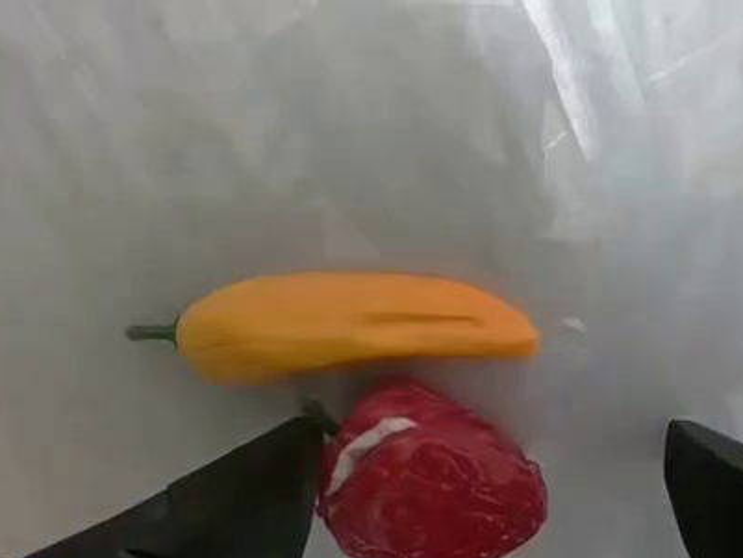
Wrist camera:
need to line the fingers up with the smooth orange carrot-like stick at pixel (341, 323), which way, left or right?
left
